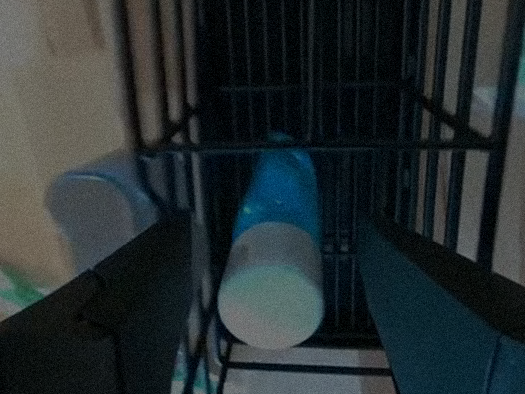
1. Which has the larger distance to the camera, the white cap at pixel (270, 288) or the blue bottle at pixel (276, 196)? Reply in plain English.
From the camera's viewpoint, the farther of the white cap at pixel (270, 288) and the blue bottle at pixel (276, 196) is the blue bottle.
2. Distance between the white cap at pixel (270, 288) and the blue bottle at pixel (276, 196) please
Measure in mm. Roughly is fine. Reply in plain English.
The real-world distance between the white cap at pixel (270, 288) and the blue bottle at pixel (276, 196) is approximately 34 mm.
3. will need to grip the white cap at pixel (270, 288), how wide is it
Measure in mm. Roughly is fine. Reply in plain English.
The white cap at pixel (270, 288) has a width of 21 mm.
